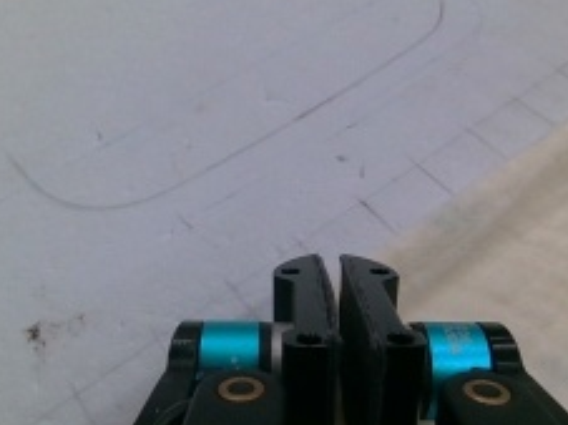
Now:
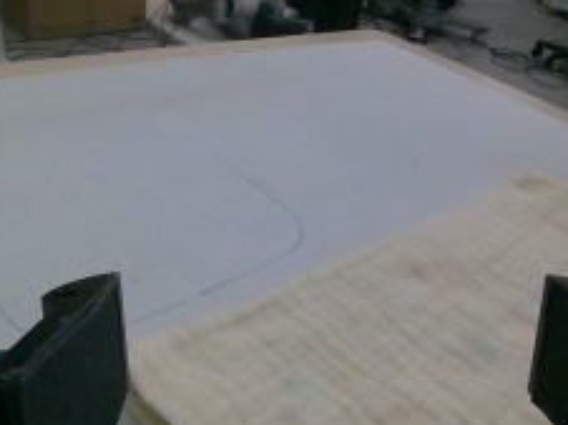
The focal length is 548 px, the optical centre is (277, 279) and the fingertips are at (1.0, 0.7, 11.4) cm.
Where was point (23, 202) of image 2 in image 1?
[40, 9]
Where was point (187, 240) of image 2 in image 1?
[271, 37]
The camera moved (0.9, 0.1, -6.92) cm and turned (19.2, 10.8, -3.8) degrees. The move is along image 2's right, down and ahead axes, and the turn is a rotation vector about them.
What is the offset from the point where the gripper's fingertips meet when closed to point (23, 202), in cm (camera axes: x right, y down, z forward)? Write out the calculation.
Match in image 1: (40, 9)
Lens distortion: small
With the camera's turn undone = (40, 9) rotated by (-19.2, -10.8, 3.8) degrees = (-48, 179)
Shift in x = -48 - 23 = -71 px
Pixels from centre = -48 - 277 = -325 px
Depth = (focal length · move right - pixels from centre · move ahead) / shift = (548 · 0.9 - (-325) · (-6.92)) / (-71) = (493.2 - 2249) / (-71) = -1755.8 / (-71) = 24.7 cm
Right of the camera = (x - centre x) · depth / focal length = (23 - 277) · 24.7 / 548 = -11.4 cm
Down from the camera = (y - centre y) · depth / focal length = (202 - 279) · 24.7 / 548 = -3.5 cm
Offset = (right, down, depth) - fingertips = (-11.4, -3.5, 24.7) - (1.0, 0.7, 11.4) = (-12.4, -4.2, 13.3) cm
If I closed now, would that point be between the fingertips? no
